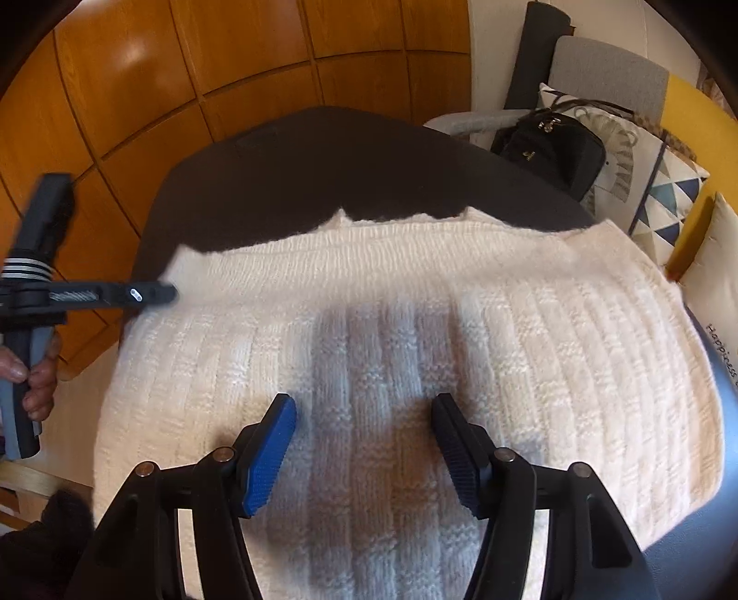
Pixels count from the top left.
> Estimate the camera's range to the surface at (x=551, y=193). Report lengths in inches.
10.5
> What's the z-distance of the cream knitted sweater seen at (x=392, y=333) from the camera? Report lengths in inches.
5.6
> Identify whichever of the black bag seen at (x=548, y=143) and the surface at (x=491, y=422) lies farther from the camera.
black bag seen at (x=548, y=143)
> Of the dark round table seen at (x=300, y=161) and the surface at (x=149, y=354), which sits deeper in the scene?
dark round table seen at (x=300, y=161)
> Distance from camera to the surface at (x=364, y=407): does it exceed 7 inches?
No.
